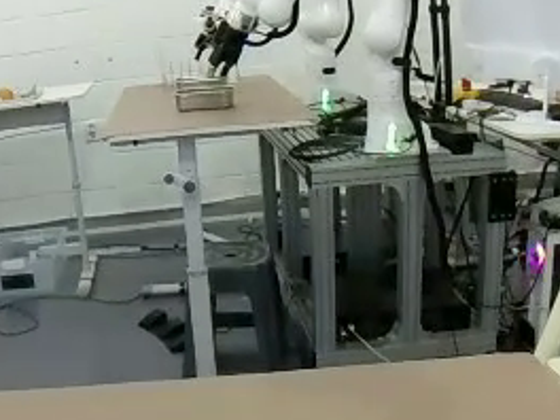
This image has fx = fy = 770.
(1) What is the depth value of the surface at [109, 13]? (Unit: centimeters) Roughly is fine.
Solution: 384
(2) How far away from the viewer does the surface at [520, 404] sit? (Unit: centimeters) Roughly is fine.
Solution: 64
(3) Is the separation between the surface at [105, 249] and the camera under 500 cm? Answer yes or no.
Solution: yes
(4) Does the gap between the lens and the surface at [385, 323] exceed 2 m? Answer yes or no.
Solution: yes
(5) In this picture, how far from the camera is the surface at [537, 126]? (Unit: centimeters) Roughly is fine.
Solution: 230
